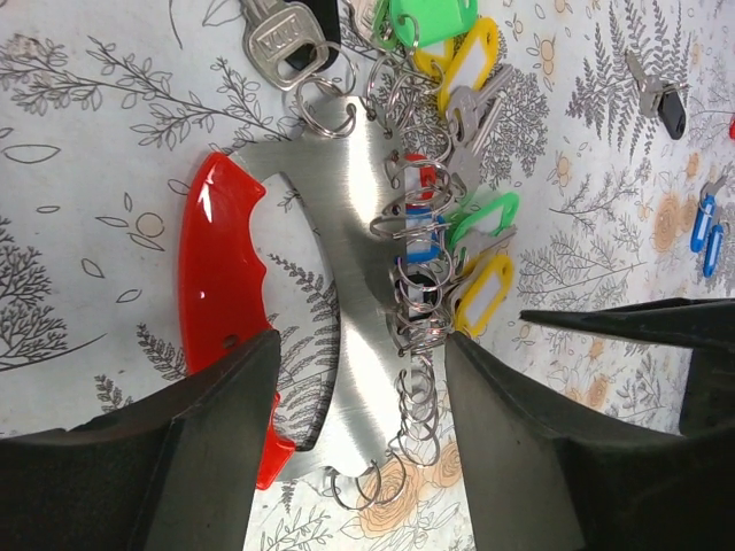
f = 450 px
Relative to the gripper, the black-tagged key at (672, 114) is on the right.
For the fingertips to be even with the red handle at (221, 266), the arm must advance 0.011 metres.
The fingertips would draw level with the black-tagged key at (672, 114) after a forward move of 0.201 metres.
With the gripper as reference, the red handle at (221, 266) sits to the left.
